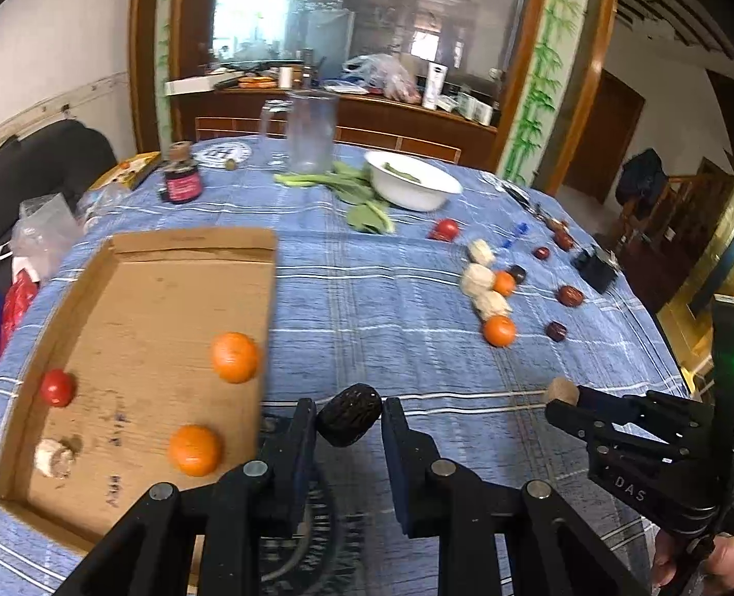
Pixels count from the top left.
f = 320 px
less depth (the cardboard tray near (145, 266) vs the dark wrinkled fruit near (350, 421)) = dark wrinkled fruit
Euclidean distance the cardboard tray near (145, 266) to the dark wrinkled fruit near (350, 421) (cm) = 31.0
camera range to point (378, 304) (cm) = 30.2
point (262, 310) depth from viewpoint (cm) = 27.3
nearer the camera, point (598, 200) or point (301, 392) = point (301, 392)
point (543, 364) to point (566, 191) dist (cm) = 462.7
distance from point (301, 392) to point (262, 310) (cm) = 8.9
